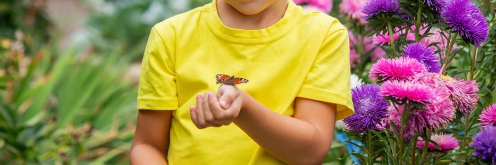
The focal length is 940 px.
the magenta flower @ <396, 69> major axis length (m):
0.09
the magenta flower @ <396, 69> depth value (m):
1.51
